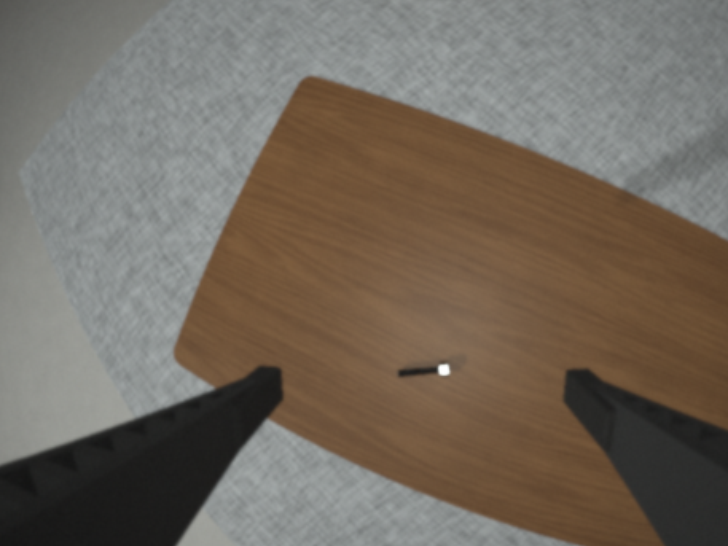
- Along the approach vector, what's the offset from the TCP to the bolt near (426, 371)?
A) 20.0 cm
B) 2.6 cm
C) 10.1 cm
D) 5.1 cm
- C
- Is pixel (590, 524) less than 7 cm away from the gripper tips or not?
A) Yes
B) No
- B
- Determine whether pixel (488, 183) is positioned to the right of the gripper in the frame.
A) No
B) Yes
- B
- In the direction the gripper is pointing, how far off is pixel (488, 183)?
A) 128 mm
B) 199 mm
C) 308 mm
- A
